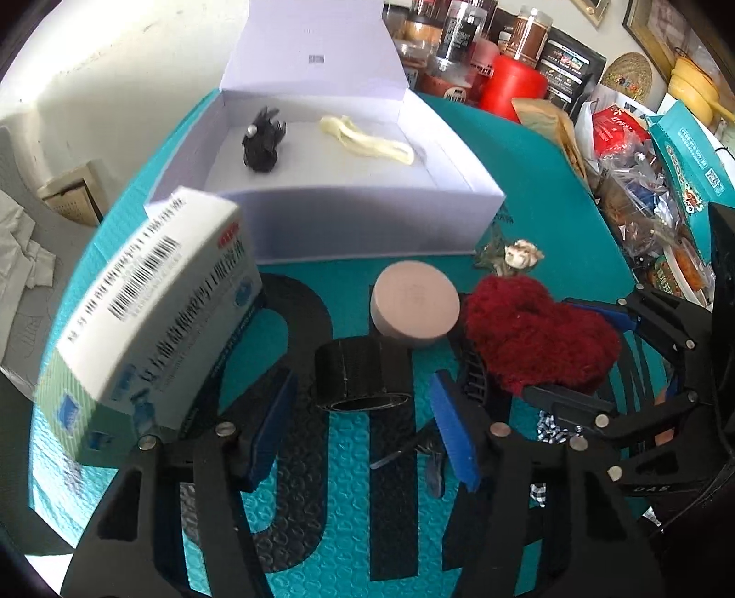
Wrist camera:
Is the cream clip at (x=368, y=143) nearer the camera than the small black clip at (x=263, y=145), or is it the reverse?

small black clip

Is the teal mat at (x=528, y=184) nearer the camera than pixel (x=187, y=195), or is it the reverse?

pixel (x=187, y=195)

Is pixel (x=136, y=419) nearer the camera than pixel (x=596, y=188), or is it the reverse?

pixel (x=136, y=419)

Is pixel (x=498, y=463) nearer the camera than pixel (x=392, y=91), or is it the reverse?

pixel (x=498, y=463)

